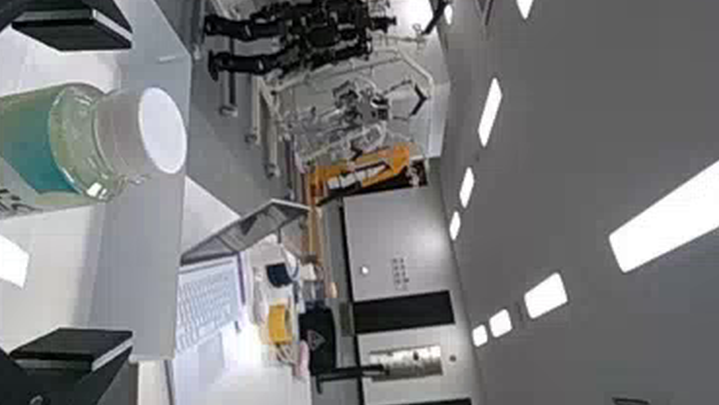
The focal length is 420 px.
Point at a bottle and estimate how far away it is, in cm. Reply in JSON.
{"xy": [75, 143], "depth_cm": 17.0}
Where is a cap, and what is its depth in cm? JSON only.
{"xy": [141, 129], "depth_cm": 17.4}
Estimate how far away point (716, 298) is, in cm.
221.6
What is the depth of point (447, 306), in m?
8.427
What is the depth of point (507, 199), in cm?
533.3
